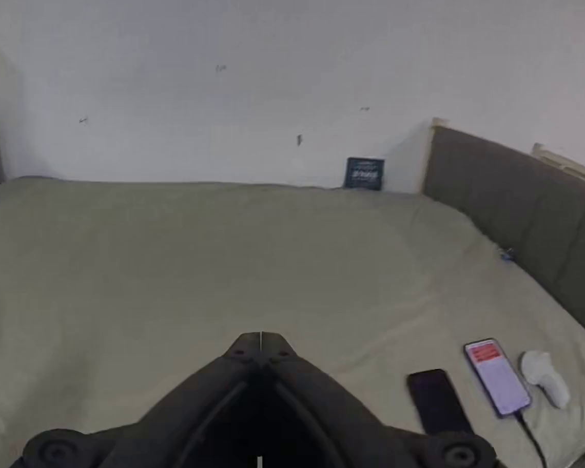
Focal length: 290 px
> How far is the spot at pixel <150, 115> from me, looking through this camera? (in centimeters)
104.6 centimeters
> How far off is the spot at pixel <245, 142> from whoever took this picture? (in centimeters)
115.1 centimeters
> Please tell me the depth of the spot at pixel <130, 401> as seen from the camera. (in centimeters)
31.6 centimeters
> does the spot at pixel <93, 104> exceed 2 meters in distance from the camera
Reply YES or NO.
NO
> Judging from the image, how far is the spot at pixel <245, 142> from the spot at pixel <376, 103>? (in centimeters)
58.8 centimeters
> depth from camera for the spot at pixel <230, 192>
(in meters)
1.048 meters
